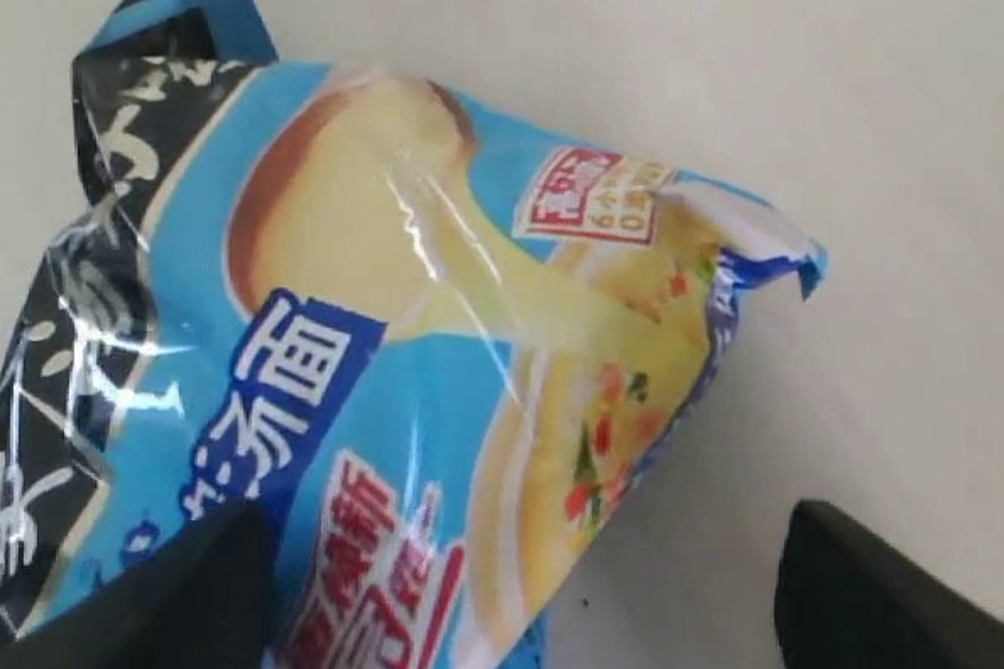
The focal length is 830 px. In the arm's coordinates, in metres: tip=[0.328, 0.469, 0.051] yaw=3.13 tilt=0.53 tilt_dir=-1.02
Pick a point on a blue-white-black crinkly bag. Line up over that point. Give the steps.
Blue-white-black crinkly bag: at (416, 391)
Where the gripper would land: (525, 556)
Offset right in the picture ≈ -0.011 m
Offset up in the picture ≈ 0.024 m
Picture right, in the arm's axes = (cos(yaw), sin(yaw)) = (cos(3.13), sin(3.13)) = (-1.000, 0.012)
Picture up, in the arm's axes = (-sin(yaw), cos(yaw)) = (-0.012, -1.000)
Move = offset right × picture right + offset up × picture up = -0.011 × (-1.000, 0.012) + 0.024 × (-0.012, -1.000) = (0.011, -0.024) m
Target = tip + move = (0.328, 0.469) + (0.011, -0.024) = (0.339, 0.445) m
Length of the move = √(0.011² + (-0.024)²) = 0.026 m
Lined up before the move (within 0.02 m)? 0.026 ≥ 0.02, so no
